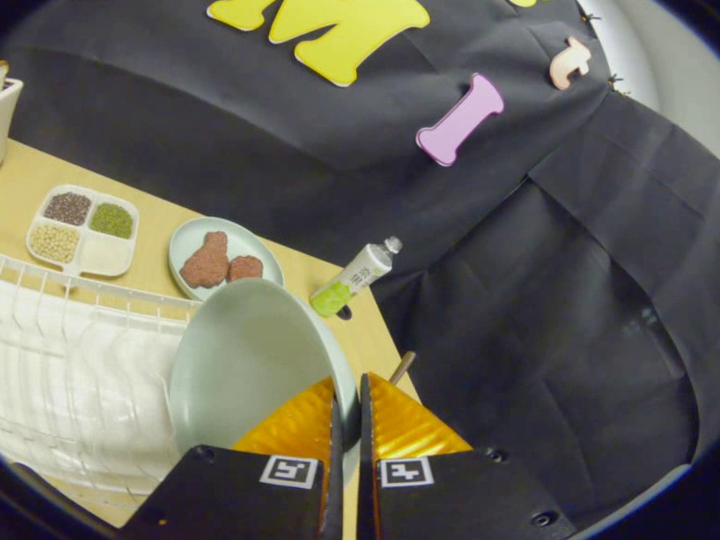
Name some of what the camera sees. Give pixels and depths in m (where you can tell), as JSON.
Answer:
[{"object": "pale plate", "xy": [246, 363], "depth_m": 0.214}, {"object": "tube", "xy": [355, 276], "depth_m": 0.520}, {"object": "white dish rack", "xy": [52, 363]}, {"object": "tan table", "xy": [6, 197]}, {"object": "thin brown handle", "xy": [401, 367], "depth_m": 0.387}]

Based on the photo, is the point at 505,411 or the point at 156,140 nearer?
the point at 156,140

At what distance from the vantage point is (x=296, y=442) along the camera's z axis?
0.285ft

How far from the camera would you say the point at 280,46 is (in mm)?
362

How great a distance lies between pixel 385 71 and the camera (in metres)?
0.473

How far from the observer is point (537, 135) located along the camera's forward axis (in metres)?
0.729

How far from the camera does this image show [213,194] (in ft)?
1.860

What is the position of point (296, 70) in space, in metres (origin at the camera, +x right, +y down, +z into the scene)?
(-0.116, -0.418, 0.417)

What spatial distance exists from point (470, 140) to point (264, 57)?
55.9 cm

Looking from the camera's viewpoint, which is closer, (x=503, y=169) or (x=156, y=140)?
(x=156, y=140)

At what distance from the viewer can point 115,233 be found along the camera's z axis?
1.099 ft

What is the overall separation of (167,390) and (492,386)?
88.3 centimetres

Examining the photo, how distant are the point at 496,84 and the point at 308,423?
0.848 m

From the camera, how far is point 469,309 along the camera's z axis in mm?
930

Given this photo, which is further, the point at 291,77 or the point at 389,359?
the point at 389,359

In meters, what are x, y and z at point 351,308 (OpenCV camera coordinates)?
(-0.020, 0.107, 0.722)

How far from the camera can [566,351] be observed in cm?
69.4

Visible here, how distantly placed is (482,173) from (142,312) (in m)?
0.897
